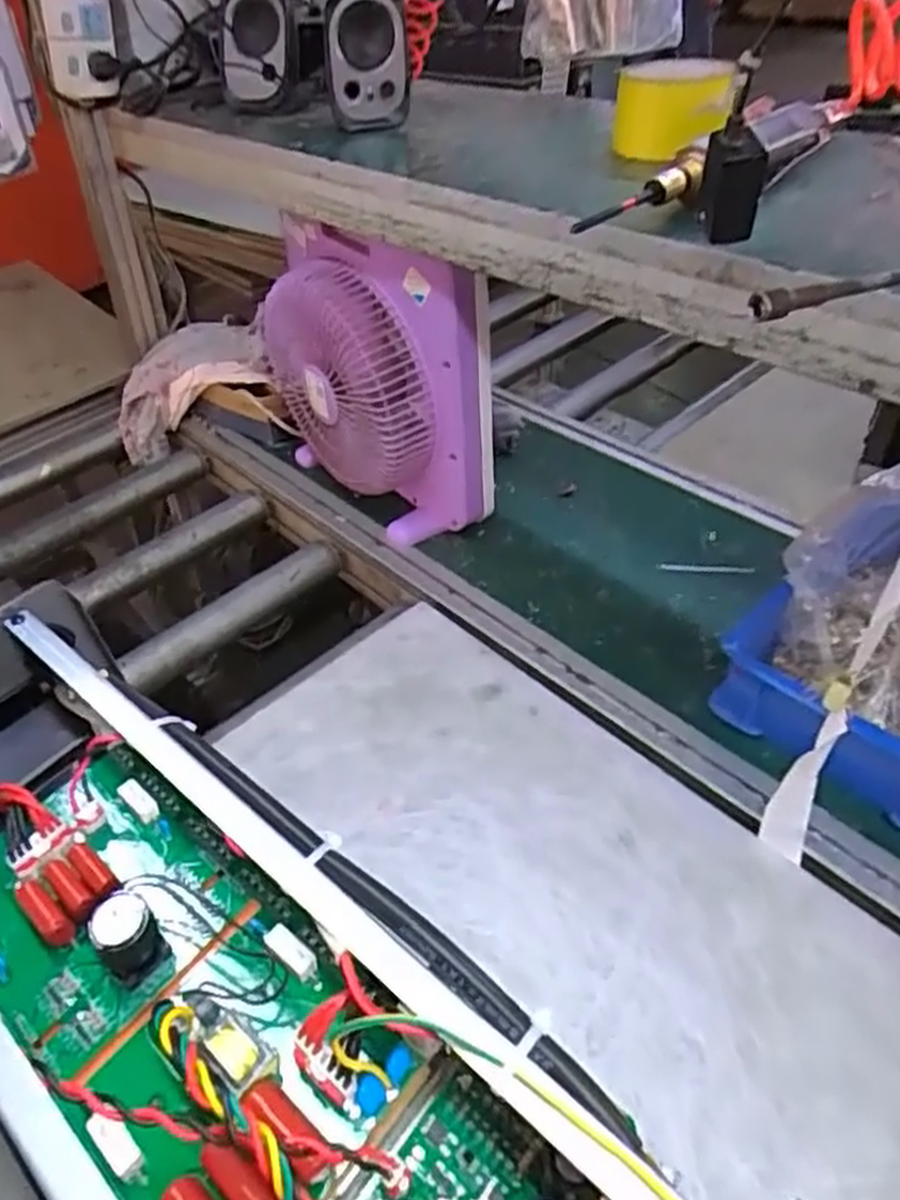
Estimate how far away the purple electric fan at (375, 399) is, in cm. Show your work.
Endpoints: (392, 245), (392, 544)
Physical size ≈ 33.9 cm
Size in pixels = 544 - 245 = 299 px
Focal length ≈ 800 px
Depth = focal length * physical size / size in pixels = 800 * 33.9 / 299 = 90.7 cm
